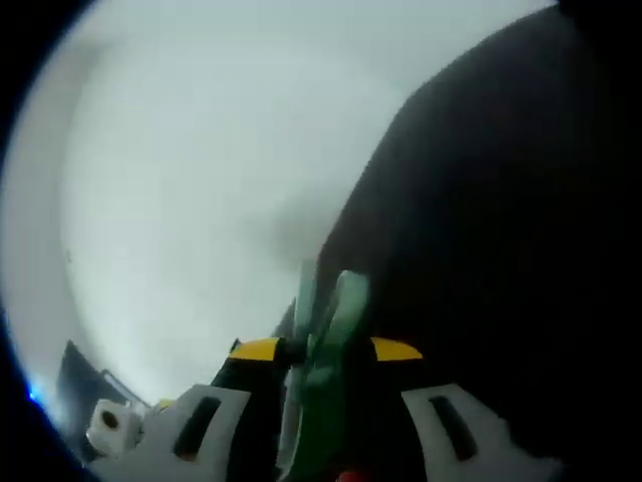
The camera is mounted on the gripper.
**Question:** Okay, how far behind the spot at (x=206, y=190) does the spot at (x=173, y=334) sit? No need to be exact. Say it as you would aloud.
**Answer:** Twenty centimetres

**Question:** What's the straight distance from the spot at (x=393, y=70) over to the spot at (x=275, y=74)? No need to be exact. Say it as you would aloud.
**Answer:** Thirty centimetres

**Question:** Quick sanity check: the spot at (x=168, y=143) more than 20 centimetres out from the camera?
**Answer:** Yes

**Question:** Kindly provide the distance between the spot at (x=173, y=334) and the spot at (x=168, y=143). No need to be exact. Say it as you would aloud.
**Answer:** Seventy-nine centimetres

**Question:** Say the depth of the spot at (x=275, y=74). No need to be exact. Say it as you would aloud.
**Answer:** Forty-one centimetres

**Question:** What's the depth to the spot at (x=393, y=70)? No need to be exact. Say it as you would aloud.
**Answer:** Thirty-one centimetres

